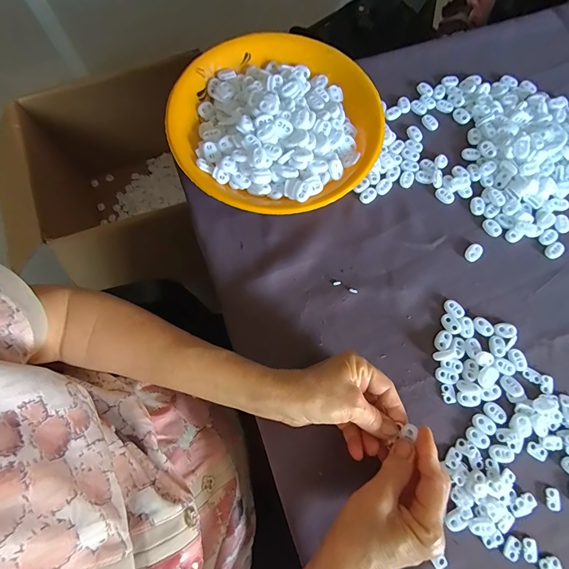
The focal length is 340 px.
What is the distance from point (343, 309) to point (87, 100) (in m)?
0.812

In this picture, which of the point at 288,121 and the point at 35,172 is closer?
the point at 288,121

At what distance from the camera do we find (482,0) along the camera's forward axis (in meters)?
0.858

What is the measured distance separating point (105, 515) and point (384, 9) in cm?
90.0

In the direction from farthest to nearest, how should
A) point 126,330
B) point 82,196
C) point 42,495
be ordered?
1. point 82,196
2. point 126,330
3. point 42,495

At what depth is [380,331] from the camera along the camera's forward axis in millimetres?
364

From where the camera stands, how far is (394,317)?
369mm

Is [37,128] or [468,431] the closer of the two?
[468,431]

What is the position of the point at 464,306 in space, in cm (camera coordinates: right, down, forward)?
(19.8, 2.4, 37.7)

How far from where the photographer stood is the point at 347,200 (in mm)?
405

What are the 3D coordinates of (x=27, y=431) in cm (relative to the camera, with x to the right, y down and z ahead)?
(-14.5, 8.3, 19.4)

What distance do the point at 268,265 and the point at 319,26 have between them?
0.658 meters

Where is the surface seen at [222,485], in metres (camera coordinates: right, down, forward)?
(-0.056, 0.183, 0.311)

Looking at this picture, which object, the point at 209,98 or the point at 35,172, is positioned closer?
the point at 209,98

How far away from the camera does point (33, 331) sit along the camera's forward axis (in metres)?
0.248

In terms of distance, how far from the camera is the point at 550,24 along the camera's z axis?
1.645 ft

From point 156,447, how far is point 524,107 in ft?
1.886

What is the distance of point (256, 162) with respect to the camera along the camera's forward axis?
367 millimetres

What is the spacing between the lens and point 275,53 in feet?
1.444

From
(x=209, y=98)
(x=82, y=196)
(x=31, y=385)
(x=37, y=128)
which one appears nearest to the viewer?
(x=31, y=385)

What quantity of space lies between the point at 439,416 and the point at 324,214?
0.800 ft

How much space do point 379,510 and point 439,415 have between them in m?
0.129

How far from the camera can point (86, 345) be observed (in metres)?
0.289
